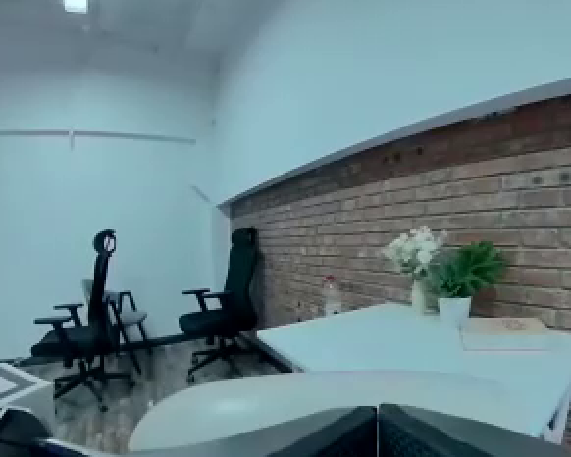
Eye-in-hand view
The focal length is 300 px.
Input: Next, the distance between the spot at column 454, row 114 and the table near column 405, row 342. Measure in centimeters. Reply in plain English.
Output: Around 72.4 cm, point to point.
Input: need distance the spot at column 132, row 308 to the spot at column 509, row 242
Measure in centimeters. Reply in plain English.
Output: Straight line: 304.7 cm.
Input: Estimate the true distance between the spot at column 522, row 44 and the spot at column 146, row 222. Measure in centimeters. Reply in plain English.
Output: 317.4 cm or so.
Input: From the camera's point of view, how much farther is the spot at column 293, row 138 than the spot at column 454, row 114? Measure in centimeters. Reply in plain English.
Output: It's 88.1 cm deeper.
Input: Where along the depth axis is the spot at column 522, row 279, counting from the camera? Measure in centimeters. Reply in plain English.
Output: 68.0 cm, roughly.
